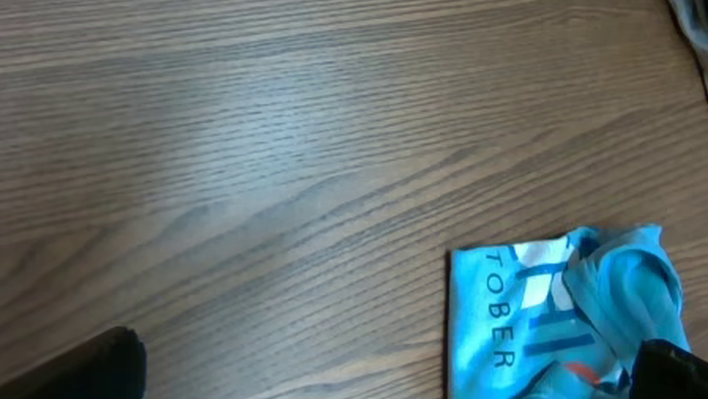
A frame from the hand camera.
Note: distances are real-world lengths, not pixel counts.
Pixel column 653, row 265 and pixel column 335, row 273 sit about 22.2 cm from each other.
The distance between the camera and pixel column 653, row 265 comes out to 34.6 cm.
A straight line from pixel column 149, row 357 to pixel column 558, row 149 would be 31.4 cm long.
The depth at pixel column 558, row 149 is 38.4 cm.
Pixel column 180, row 68 lies at roughly 30.4 cm from the camera.
Pixel column 335, row 273 is at a depth of 33.5 cm.
